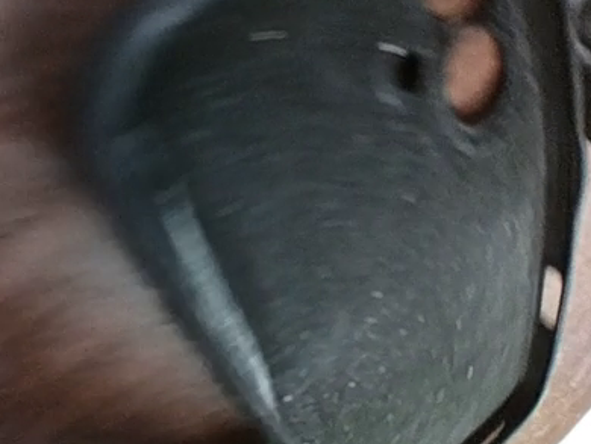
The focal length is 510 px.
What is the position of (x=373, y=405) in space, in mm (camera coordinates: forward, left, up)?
(100, -16, -37)

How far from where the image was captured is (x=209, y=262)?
0.216 ft

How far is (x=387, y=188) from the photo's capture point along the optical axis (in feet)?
0.25

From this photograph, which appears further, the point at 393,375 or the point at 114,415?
the point at 393,375

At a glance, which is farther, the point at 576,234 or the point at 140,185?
the point at 576,234

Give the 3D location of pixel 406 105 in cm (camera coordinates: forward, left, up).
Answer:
(7.3, -1.7, 1.7)

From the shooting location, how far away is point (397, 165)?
0.08m

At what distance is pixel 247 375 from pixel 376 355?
27 millimetres

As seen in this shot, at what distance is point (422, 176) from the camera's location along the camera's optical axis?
0.08m

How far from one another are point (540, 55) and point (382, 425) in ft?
0.27

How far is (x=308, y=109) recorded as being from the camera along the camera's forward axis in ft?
0.21

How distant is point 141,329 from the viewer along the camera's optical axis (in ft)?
0.22

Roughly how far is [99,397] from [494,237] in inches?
3.12

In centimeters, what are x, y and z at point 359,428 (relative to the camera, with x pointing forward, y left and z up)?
(10.1, -1.4, -4.3)

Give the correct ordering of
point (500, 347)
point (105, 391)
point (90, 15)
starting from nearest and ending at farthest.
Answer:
point (90, 15)
point (105, 391)
point (500, 347)

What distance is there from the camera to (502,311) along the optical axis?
0.12 m

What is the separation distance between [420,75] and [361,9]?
0.01 m

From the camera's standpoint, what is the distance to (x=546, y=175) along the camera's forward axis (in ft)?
0.33

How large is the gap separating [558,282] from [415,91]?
0.09 meters

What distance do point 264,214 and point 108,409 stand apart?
0.122ft

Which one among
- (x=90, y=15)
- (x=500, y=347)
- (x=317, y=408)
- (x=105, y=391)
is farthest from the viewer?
(x=500, y=347)

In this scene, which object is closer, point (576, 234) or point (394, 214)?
point (394, 214)

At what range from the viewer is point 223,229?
6.5cm
